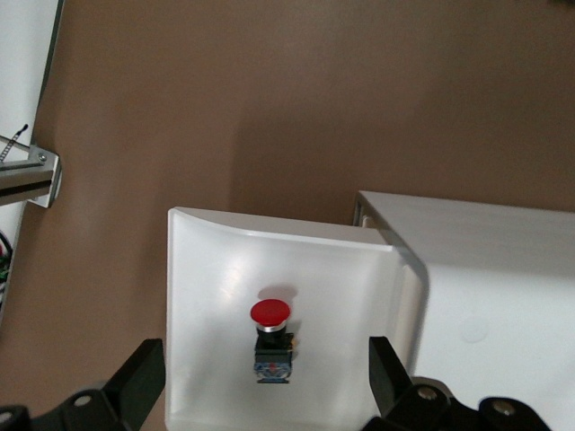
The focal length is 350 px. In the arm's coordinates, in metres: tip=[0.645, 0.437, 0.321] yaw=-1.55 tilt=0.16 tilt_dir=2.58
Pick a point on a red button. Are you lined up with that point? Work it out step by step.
Red button: pixel (270, 312)
Going straight down, the gripper lands at: (299, 202)
Error right in the image ≈ -0.019 m
Error up in the image ≈ -0.069 m
Image right, in the arm's axes = (cos(yaw), sin(yaw)) = (cos(-1.55), sin(-1.55)) = (0.021, -1.000)
Image up, in the arm's axes = (-sin(yaw), cos(yaw)) = (1.000, 0.021)
Move = error right · image right + error up · image up = -0.019 · (0.021, -1.000) + (-0.069) · (1.000, 0.021) = (-0.069, 0.018) m
Goal = tip + move = (0.645, 0.437) + (-0.069, 0.018) = (0.576, 0.455) m
Length of the move = √((-0.069)² + 0.018²) = 0.071 m
Lined up (within 0.02 m)? 0.071 ≥ 0.02, so no
